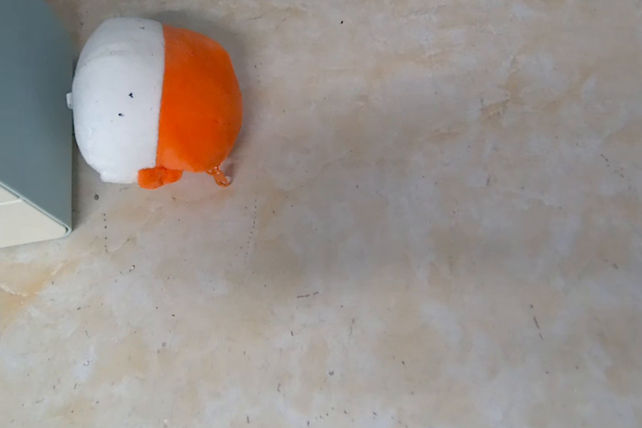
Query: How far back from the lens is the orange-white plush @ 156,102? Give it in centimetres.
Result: 23.3
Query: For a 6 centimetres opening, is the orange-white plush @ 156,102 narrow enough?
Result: nope
